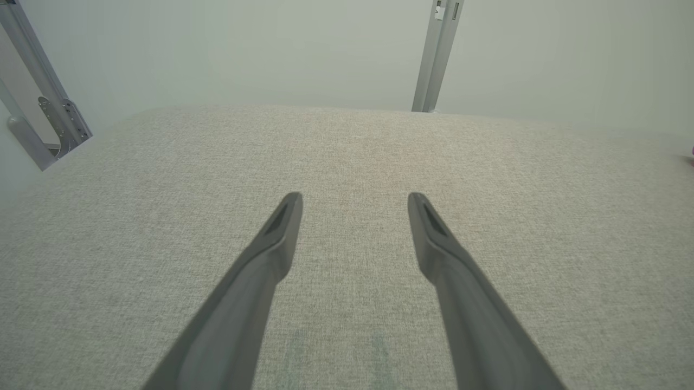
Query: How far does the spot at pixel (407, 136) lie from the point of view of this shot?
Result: About 0.325 meters
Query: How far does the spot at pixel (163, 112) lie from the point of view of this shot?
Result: About 0.361 meters
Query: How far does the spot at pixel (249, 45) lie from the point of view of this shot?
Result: About 0.588 meters
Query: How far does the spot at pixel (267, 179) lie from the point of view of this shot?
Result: About 0.243 meters
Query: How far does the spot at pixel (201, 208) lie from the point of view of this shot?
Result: About 0.213 meters
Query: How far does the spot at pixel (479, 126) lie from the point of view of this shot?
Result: About 0.365 meters
